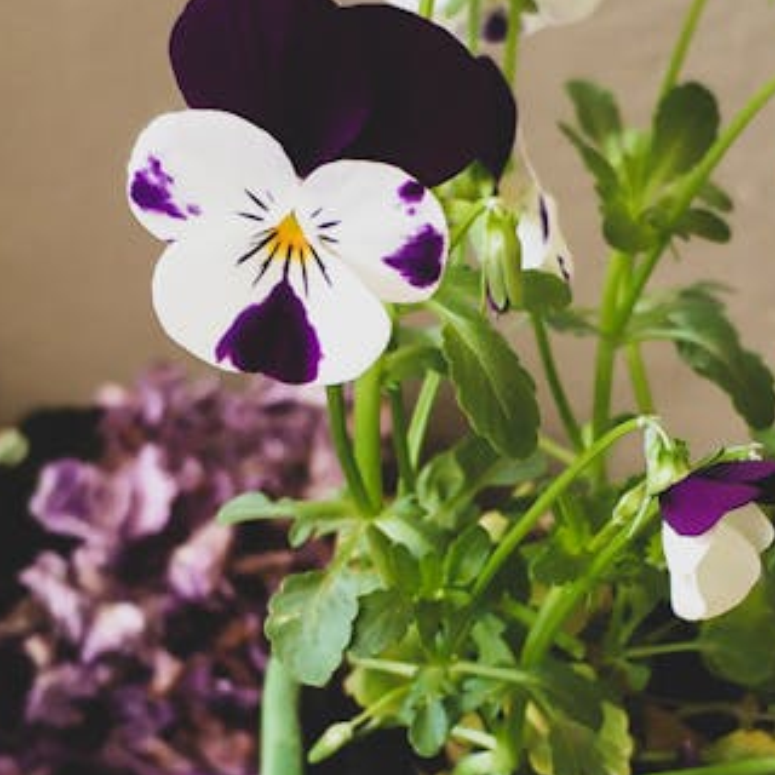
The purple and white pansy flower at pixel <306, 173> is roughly 4 cm across.
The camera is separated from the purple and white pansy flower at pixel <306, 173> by 29 cm.
